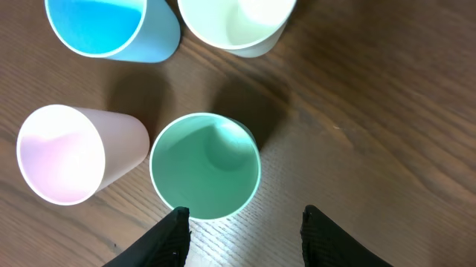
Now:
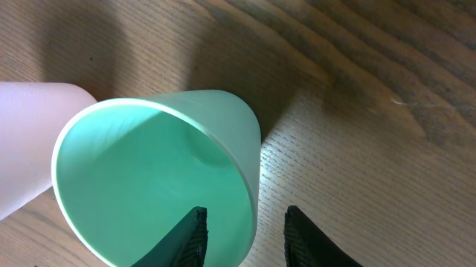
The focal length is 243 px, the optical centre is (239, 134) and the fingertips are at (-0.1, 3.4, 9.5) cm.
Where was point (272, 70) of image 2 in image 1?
[263, 109]
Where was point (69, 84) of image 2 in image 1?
[130, 115]
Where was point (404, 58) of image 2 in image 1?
[337, 103]
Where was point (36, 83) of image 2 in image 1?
[109, 112]
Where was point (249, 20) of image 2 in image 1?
[250, 80]
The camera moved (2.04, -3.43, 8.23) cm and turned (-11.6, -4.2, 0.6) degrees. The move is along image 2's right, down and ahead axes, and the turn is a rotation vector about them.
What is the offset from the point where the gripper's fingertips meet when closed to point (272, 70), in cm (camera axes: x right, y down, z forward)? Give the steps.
Match in image 1: (263, 109)
Lens distortion: small, but the point shifts too little to triangulate reliably
Depth: about 14.1 cm
Right of the camera = (x - centre x) * depth / focal length = (272 - 239) * 14.1 / 243 = 1.9 cm
Down from the camera = (y - centre y) * depth / focal length = (70 - 134) * 14.1 / 243 = -3.7 cm
From the fingertips = (right, down, depth) - fingertips = (1.9, -3.7, 14.1) - (-0.1, 3.4, 9.5) = (2.0, -7.1, 4.6) cm
Between the fingers? no
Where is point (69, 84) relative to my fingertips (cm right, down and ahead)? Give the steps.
Match in image 1: (130, 115)
Lens distortion: small
Corrected for the turn = (130, 115) rotated by (11.6, 4.2, -0.6) degrees = (147, 66)
Shift in x = 147 - 69 = 78 px
Pixels from centre = 147 - 239 = -92 px
Depth = (focal length * move right - pixels from centre * move ahead) / shift = (243 * 2.04 - (-92) * 8.23) / 78 = (495.72 - (-757.16)) / 78 = 1252.88 / 78 = 16.1 cm
Right of the camera: about -11.5 cm
Down from the camera: about -3.3 cm
From the fingertips = (right, down, depth) - fingertips = (-11.5, -3.3, 16.1) - (-0.1, 3.4, 9.5) = (-11.4, -6.7, 6.6) cm
Between the fingers? no
